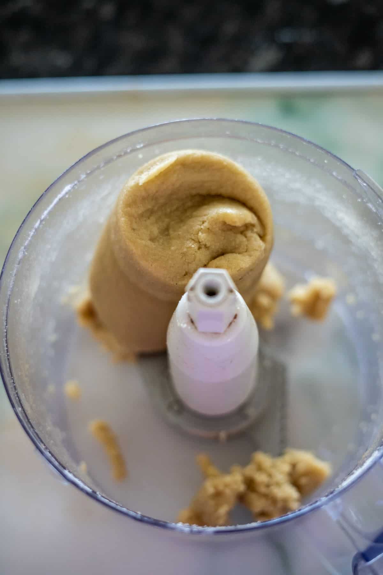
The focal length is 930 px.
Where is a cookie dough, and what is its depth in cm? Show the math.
Location: (174, 243)
Opposite edges: (97, 327), (242, 169)
Size in the image = √((242 - 97)² + (327 - 169)²) = 214 px
True size ≈ 9.1 cm
Depth = focal length × true size / size in the image = 930 × 9.1 / 214 = 39.5 cm
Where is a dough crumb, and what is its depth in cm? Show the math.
Location: (255, 487)
Opposite edges: (180, 512), (329, 466)
Size in the image = √((329 - 180)² + (512 - 466)²) = 156 px
True size ≈ 7.2 cm
Depth = focal length × true size / size in the image = 930 × 7.2 / 156 = 42.9 cm
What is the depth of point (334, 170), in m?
0.426
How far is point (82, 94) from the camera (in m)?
0.526
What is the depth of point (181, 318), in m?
0.368
